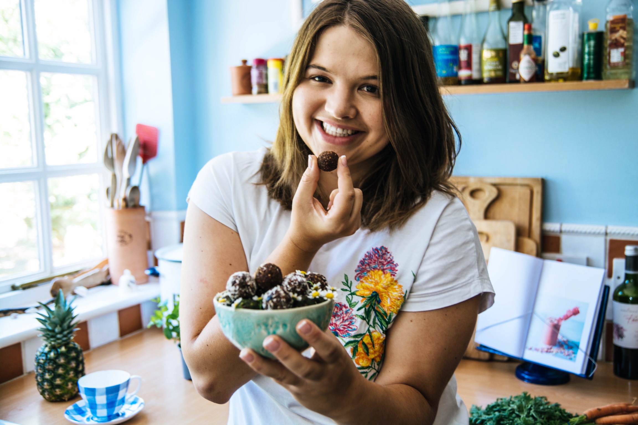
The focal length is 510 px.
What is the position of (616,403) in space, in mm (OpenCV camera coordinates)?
(719, 460, 1223)

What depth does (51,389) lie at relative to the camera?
1.31 m

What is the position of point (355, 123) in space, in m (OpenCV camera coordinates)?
(0.06, -0.14, 0.81)

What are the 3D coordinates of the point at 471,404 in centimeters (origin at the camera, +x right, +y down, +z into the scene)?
(38, 48, 126)

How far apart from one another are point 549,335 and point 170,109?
1.53 metres

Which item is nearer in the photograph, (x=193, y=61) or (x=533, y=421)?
(x=533, y=421)

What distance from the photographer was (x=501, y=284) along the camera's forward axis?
1467 millimetres

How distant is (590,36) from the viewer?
135cm

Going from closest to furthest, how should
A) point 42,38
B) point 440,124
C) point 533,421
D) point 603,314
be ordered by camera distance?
1. point 440,124
2. point 533,421
3. point 603,314
4. point 42,38

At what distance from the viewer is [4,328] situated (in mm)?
1483

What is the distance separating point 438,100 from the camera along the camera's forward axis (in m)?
0.90

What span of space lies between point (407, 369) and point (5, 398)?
116 centimetres

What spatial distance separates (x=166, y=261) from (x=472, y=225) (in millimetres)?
1104

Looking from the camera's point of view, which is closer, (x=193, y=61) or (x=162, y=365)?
(x=162, y=365)

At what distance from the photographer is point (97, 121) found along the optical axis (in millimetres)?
2023

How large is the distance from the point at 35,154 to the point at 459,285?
5.19ft

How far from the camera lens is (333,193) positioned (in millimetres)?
715

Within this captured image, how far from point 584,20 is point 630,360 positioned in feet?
3.10

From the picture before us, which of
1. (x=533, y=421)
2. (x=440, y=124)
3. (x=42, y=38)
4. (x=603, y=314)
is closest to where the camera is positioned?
(x=440, y=124)

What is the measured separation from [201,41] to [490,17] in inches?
43.8

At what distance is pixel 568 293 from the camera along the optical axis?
1.39 metres

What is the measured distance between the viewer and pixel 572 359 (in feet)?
4.41

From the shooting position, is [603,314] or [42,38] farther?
[42,38]
